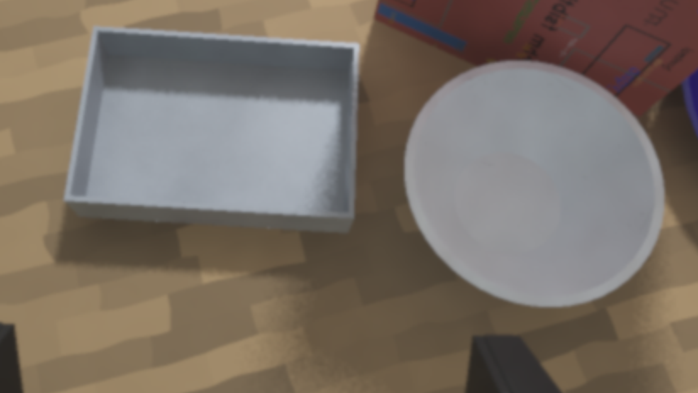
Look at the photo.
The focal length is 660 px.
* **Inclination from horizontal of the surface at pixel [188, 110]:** 0°
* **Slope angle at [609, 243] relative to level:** 53°
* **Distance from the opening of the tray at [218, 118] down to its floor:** 0.8 inches
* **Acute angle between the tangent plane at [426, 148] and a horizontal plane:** 57°
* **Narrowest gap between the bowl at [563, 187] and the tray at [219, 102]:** 0.9 inches
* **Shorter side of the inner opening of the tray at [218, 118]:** 3.0 inches
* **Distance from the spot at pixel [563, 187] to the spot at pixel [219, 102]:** 6.2 inches
